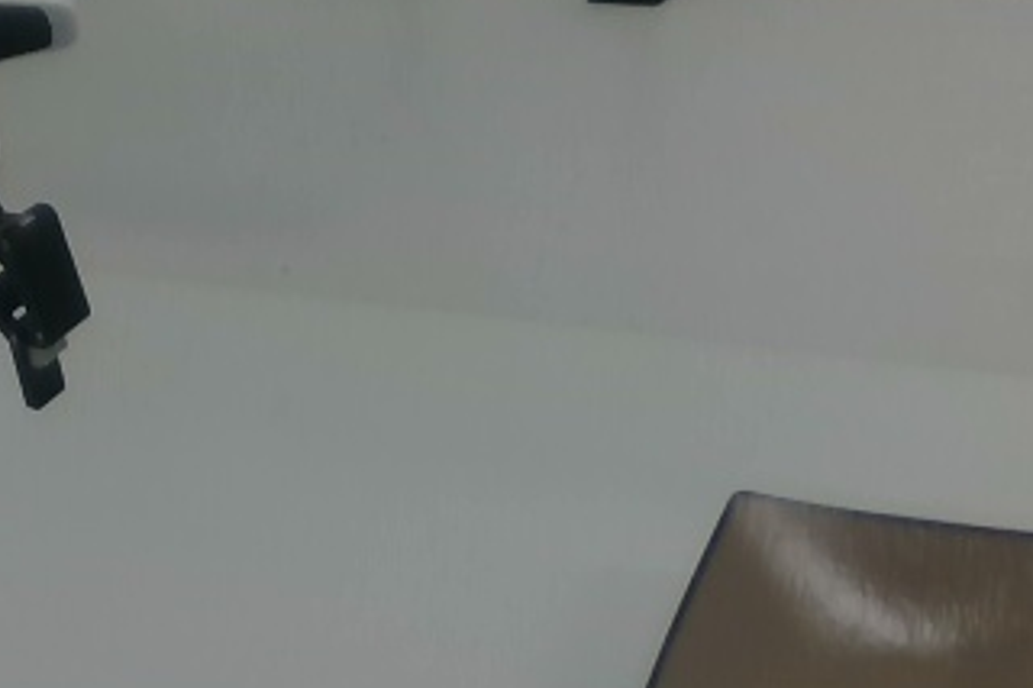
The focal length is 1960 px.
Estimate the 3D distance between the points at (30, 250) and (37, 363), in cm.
6.6
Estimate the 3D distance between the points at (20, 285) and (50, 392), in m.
0.066
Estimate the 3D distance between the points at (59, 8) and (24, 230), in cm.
9.8
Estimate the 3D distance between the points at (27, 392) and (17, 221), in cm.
9.3
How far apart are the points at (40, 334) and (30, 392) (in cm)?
4.5
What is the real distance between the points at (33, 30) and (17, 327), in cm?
13.9
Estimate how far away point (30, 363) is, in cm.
90.2
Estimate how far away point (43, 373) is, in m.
0.900
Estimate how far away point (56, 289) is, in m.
0.881
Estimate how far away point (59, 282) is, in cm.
87.7
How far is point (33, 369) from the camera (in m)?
0.903
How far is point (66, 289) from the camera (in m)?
0.876
